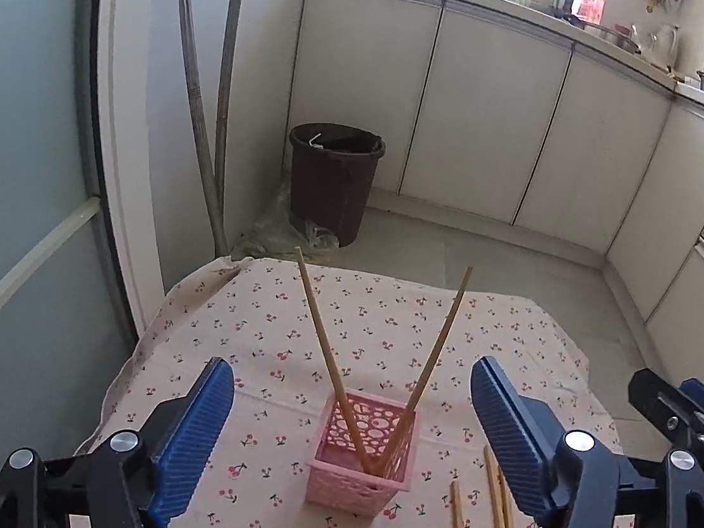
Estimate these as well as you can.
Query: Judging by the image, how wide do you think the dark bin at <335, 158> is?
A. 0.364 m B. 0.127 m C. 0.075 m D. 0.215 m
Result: D. 0.215 m
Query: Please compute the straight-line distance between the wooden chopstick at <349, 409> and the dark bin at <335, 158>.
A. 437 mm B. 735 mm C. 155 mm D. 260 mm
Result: B. 735 mm
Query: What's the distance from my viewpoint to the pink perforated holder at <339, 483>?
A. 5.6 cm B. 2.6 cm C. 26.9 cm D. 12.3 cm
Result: C. 26.9 cm
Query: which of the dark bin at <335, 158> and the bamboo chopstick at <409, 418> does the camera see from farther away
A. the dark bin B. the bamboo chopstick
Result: A. the dark bin
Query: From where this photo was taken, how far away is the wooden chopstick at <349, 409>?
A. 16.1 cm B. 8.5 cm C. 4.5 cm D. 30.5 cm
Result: D. 30.5 cm
